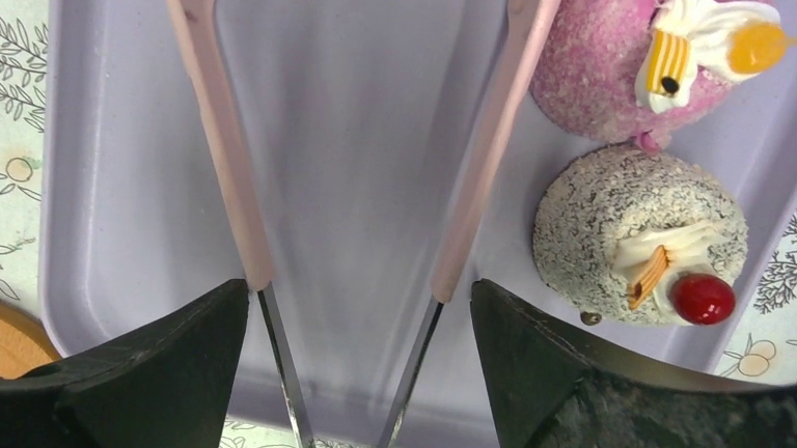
As a diptych made by cutting this image in two, which panel omits the pink cupcake at [623, 64], left or right?
left
If the white speckled cupcake at [638, 235] were slid straight up to the top edge of the photo, would it still be in the left half?
no
